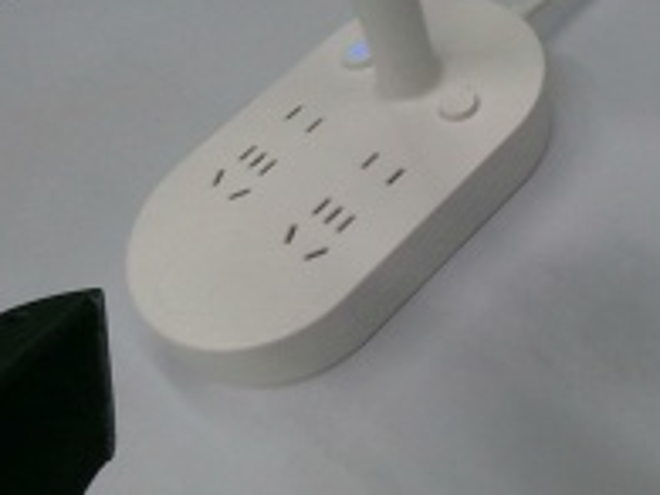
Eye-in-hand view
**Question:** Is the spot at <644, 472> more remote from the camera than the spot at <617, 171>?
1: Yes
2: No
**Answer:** 2

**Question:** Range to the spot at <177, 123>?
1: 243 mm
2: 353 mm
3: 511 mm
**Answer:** 2

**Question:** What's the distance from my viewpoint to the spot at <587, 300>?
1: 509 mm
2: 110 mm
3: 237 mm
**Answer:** 3

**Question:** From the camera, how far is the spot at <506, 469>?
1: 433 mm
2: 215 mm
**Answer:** 2

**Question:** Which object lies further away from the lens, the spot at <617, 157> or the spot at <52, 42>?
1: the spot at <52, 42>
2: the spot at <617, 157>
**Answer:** 1

